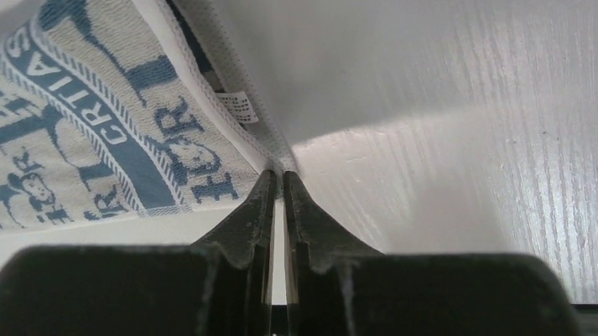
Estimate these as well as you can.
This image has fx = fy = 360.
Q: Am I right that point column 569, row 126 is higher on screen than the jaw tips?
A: Yes.
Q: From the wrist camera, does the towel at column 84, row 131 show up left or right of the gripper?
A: Measured against the claw, the towel at column 84, row 131 lies left.
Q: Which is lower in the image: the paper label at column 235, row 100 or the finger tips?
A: In the image, the finger tips appear lower than the paper label at column 235, row 100.
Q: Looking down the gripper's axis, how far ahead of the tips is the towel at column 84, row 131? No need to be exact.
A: The approach depth from the fingertips to the towel at column 84, row 131 is about 4 centimetres.
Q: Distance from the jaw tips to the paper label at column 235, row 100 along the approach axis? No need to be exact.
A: Measured along the approach axis, the fingertips are short of the paper label at column 235, row 100 by 3 centimetres.
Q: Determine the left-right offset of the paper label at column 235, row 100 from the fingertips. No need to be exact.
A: Laterally, the paper label at column 235, row 100 lies away from the gripper tips by 2 centimetres to the left.
